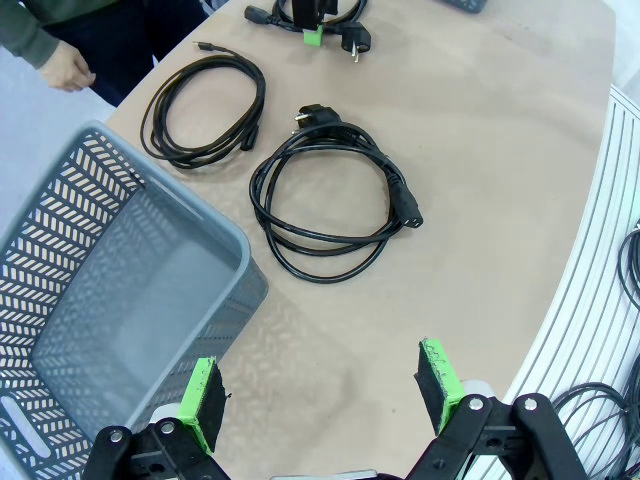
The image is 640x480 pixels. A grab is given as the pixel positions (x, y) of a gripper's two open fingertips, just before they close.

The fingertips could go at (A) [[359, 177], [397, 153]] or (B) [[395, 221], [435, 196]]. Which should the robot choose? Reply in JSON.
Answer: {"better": "A", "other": "finger_hits_object"}

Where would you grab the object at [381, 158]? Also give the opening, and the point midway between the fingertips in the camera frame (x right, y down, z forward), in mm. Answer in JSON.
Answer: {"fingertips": [[352, 174], [395, 152]], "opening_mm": 55, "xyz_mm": [51, -102, 373]}

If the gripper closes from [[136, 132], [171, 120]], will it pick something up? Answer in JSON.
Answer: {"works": true}

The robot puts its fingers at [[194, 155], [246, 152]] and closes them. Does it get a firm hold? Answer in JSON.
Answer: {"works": false, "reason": "too_narrow"}

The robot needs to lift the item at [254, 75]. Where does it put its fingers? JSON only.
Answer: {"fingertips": [[241, 106], [281, 87]]}

